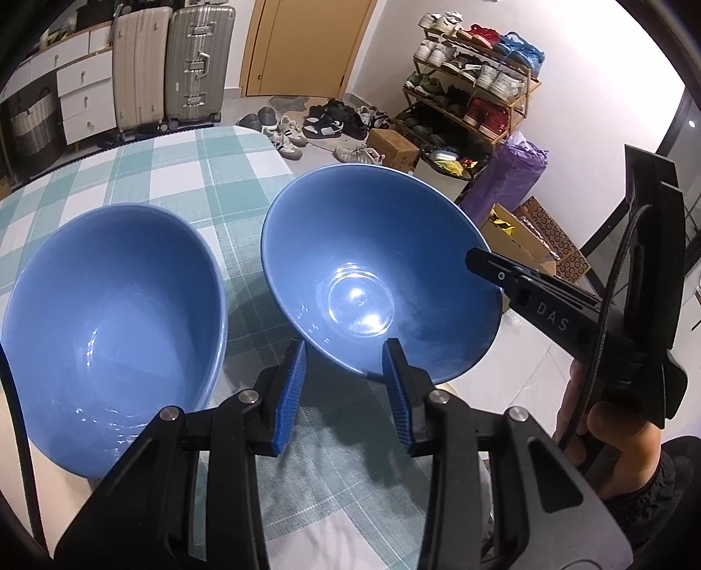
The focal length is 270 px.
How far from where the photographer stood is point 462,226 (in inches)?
8.07

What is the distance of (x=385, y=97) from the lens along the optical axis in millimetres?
1723

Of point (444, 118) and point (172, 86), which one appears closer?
point (172, 86)

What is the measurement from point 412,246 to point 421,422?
0.17 m

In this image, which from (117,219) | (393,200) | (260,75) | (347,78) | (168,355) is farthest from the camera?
(347,78)

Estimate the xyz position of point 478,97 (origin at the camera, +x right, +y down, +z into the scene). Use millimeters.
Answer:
(643, -837, 962)

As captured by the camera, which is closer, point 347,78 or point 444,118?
point 444,118

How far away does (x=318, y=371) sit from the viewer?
0.665 feet

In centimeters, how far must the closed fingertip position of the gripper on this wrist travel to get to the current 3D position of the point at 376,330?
7.5

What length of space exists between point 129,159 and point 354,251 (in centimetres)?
37.9

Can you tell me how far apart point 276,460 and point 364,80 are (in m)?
2.43

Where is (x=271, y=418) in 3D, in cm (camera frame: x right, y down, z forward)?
(-2.1, 4.2, 6.8)

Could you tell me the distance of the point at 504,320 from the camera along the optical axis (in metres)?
0.96

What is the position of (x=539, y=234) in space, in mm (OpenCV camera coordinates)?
(966, -192, 1065)

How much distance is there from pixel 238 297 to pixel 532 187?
1.45 m

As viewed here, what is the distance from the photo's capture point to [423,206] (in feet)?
0.70

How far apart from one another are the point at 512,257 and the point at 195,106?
1.64 m

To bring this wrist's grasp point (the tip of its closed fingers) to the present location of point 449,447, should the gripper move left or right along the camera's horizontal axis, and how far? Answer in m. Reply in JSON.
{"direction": "right", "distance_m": 0.026}

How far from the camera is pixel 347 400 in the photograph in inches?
7.64

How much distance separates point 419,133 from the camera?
1271 mm

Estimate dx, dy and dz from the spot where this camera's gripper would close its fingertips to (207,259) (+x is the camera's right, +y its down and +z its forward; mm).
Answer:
(-77, -43, 10)

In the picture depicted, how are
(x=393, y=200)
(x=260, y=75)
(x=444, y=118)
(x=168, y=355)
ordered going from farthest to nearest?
1. (x=260, y=75)
2. (x=444, y=118)
3. (x=393, y=200)
4. (x=168, y=355)

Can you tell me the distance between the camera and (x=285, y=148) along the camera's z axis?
3.764 ft

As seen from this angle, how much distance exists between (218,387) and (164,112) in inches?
61.51

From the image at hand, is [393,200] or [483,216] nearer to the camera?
[393,200]

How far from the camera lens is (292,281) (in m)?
0.17

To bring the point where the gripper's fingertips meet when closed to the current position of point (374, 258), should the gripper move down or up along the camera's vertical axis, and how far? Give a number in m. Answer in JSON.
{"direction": "up", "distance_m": 0.048}
